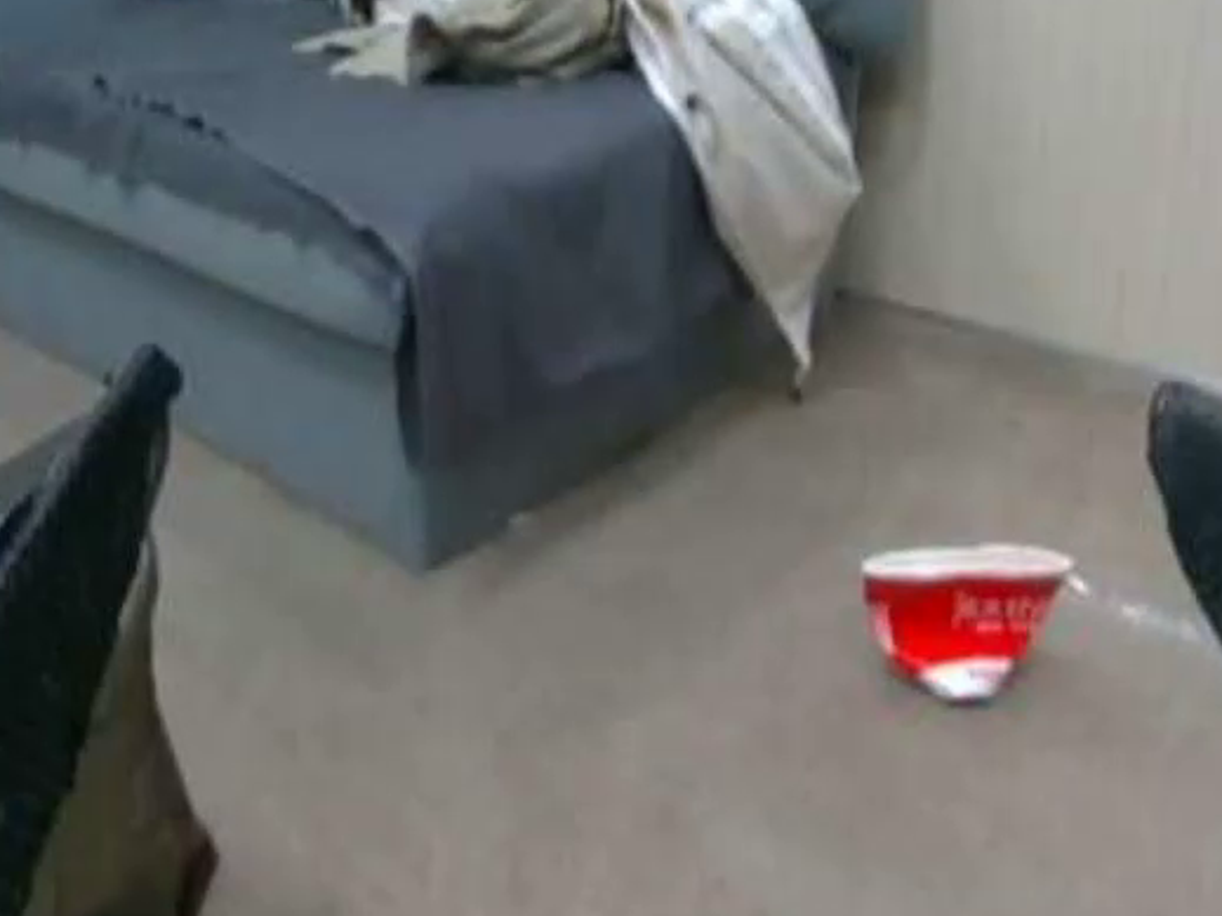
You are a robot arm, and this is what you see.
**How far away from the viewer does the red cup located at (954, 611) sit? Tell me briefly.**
The red cup located at (954, 611) appears at a camera distance of 34.5 in.

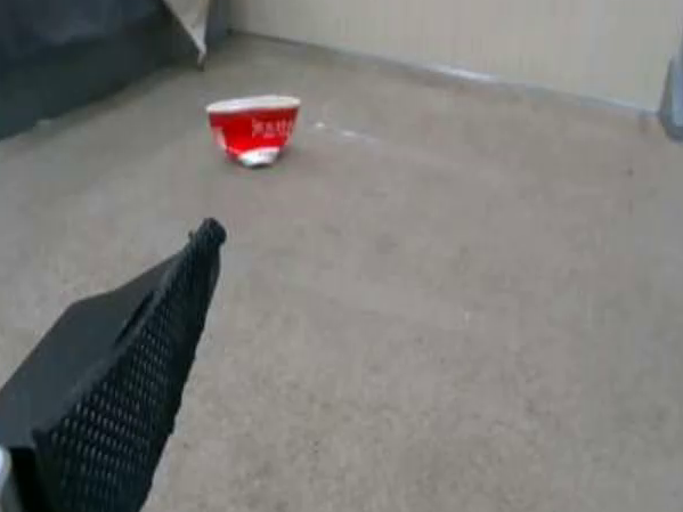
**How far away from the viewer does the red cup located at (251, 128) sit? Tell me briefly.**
The red cup located at (251, 128) appears at a camera distance of 37.5 in.

